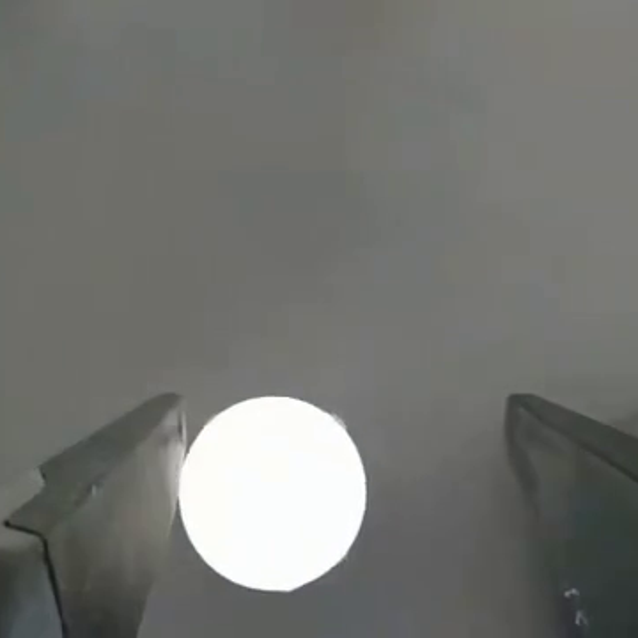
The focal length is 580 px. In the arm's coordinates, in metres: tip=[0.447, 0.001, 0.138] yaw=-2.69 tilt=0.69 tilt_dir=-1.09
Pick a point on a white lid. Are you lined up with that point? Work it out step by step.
White lid: pixel (273, 491)
Going straight down, the gripper lands at: (337, 440)
Gap right in the picture ≈ -0.015 m
Gap up in the picture ≈ -0.012 m
Picture right, in the arm's axes = (cos(yaw), sin(yaw)) = (cos(-2.69), sin(-2.69)) = (-0.900, -0.436)
Picture up, in the arm's axes = (-sin(yaw), cos(yaw)) = (0.436, -0.900)
Move = gap right × picture right + gap up × picture up = -0.015 × (-0.900, -0.436) + (-0.012) × (0.436, -0.900) = (0.008, 0.017) m
Target = tip + move = (0.447, 0.001) + (0.008, 0.017) = (0.455, 0.018) m
Distance to move = √(0.008² + 0.017²) = 0.019 m
Lined up (within 0.02 m)? 0.019 < 0.02, so yes
